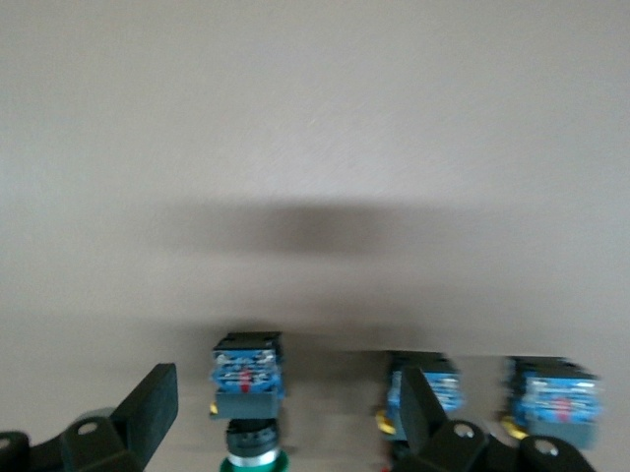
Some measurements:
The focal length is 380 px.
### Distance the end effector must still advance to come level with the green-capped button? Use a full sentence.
Along the gripper's pointing direction, the green-capped button lies ahead of the fingertips by 1.4 in.

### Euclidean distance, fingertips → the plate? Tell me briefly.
I can't tell, because I don't see any plate.

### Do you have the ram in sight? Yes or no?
no

